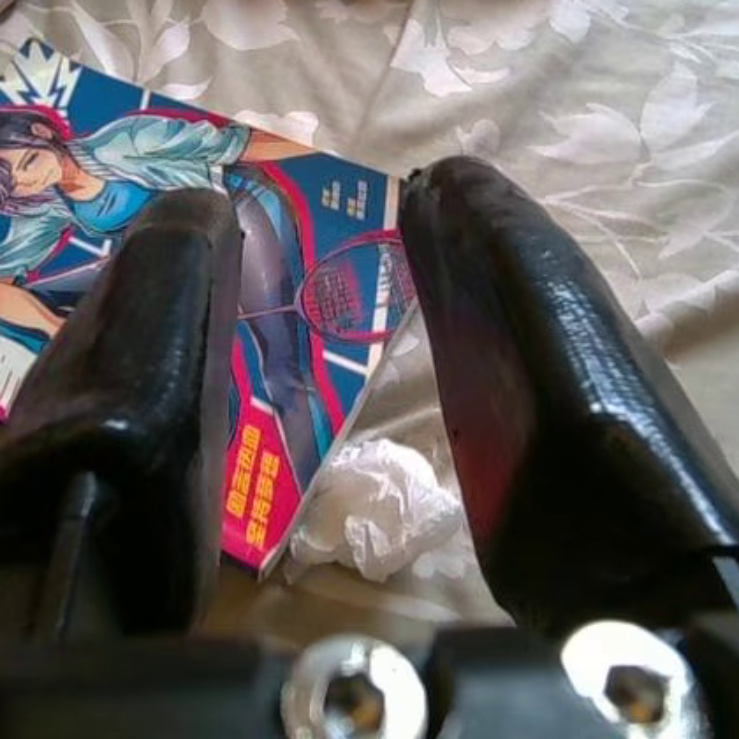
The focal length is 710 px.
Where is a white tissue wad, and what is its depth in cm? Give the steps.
Location: (380, 509)
Edges: (292, 558), (432, 471)
Size in the image = √((432 − 292)² + (558 − 471)²) = 165 px
Actual size ≈ 5.3 cm
Distance from the camera = focal length × actual size ÷ size in the image = 710 × 5.3 ÷ 165 = 22.8 cm
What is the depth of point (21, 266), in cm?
27.6
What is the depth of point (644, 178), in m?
0.29
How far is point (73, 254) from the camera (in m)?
0.28
